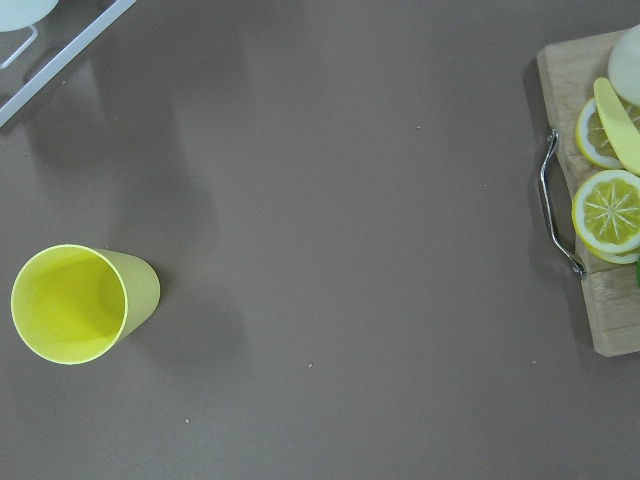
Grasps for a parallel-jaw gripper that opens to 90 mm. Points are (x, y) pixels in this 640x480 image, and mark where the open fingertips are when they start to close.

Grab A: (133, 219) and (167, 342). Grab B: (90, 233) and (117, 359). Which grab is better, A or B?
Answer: B

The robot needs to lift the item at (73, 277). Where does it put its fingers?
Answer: [[77, 235], [108, 362]]

